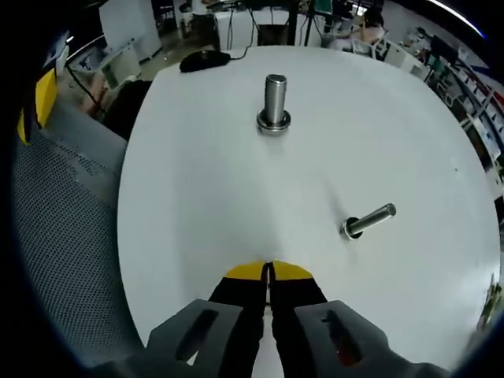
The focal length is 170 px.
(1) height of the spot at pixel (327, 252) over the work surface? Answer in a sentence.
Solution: Its height is 0 millimeters.
